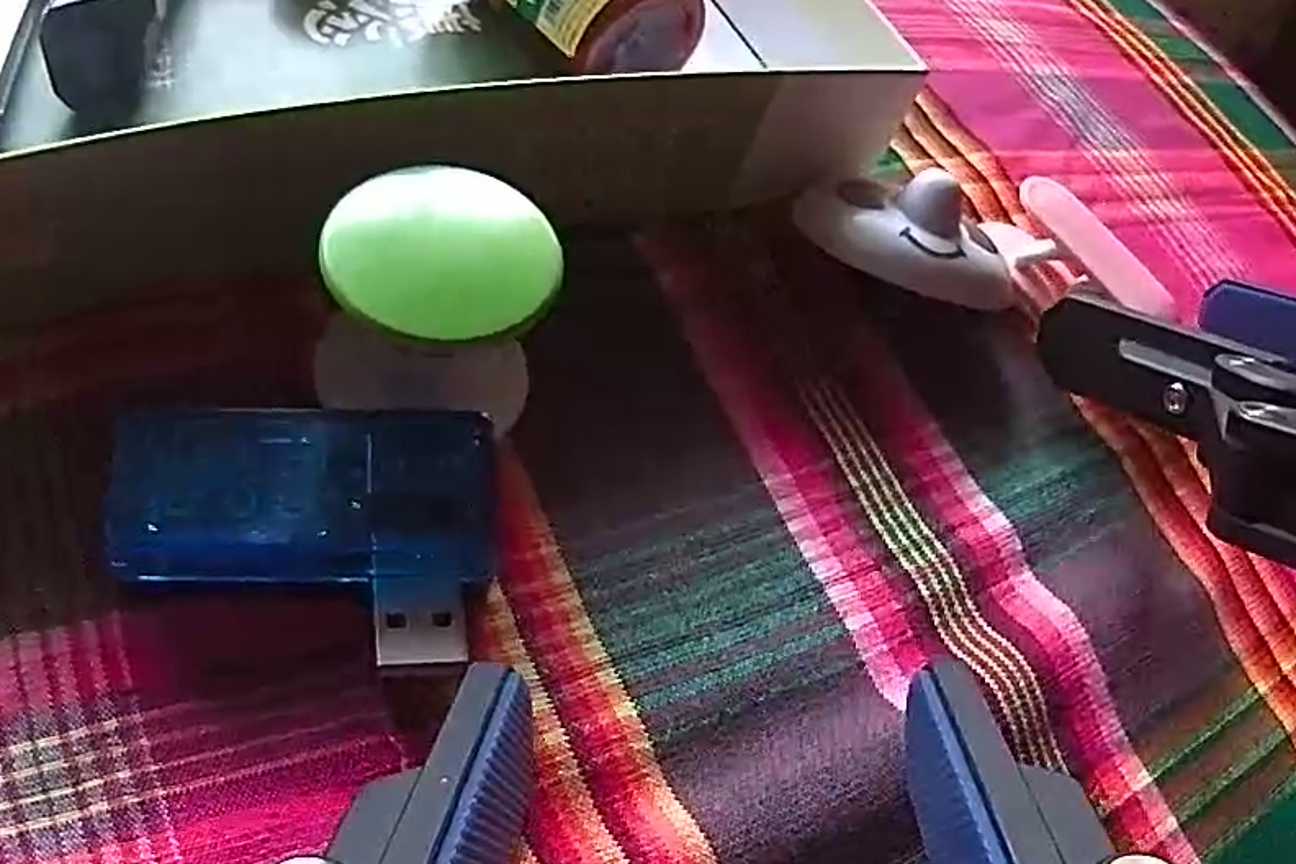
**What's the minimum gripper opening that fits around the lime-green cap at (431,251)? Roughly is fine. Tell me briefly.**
33mm

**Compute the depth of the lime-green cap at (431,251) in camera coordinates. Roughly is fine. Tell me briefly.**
Roughly 130mm.

